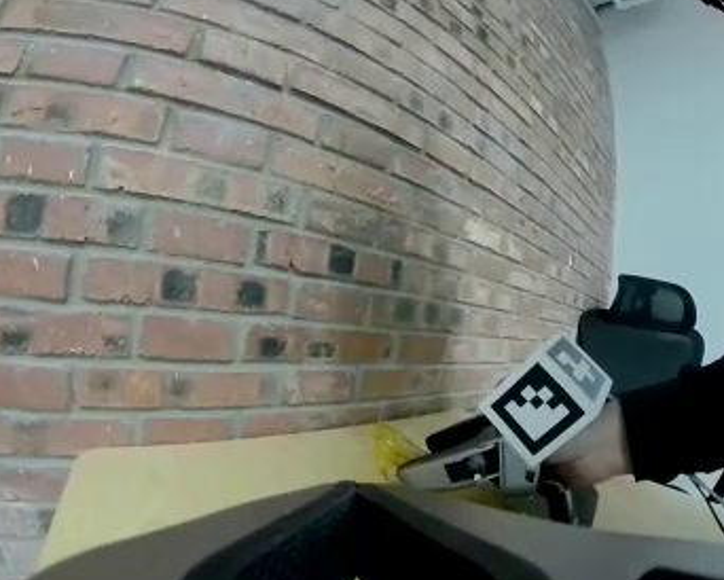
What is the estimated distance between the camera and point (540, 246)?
783mm

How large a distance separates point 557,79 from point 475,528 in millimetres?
1235

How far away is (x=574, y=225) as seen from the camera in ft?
3.030

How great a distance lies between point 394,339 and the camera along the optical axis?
0.508 meters

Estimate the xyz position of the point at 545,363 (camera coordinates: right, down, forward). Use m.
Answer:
(0.135, 0.051, 0.213)

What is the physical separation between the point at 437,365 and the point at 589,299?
857 millimetres

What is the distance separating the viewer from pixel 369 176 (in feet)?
1.526

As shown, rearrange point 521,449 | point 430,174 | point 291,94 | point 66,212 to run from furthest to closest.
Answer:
point 430,174, point 291,94, point 66,212, point 521,449

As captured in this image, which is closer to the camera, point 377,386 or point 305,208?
point 305,208

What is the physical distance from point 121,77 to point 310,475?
1.609 feet

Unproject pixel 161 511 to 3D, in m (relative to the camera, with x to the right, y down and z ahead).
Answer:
(-0.170, 0.182, 0.202)

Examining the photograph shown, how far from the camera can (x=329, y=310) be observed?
1.433 ft

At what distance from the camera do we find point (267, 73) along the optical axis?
368mm

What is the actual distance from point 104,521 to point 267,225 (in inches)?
13.67

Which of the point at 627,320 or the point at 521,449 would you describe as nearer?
the point at 521,449

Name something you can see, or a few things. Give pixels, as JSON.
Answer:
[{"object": "wrapper", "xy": [388, 445]}]

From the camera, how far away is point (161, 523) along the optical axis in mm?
187

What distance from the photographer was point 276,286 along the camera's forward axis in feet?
1.286
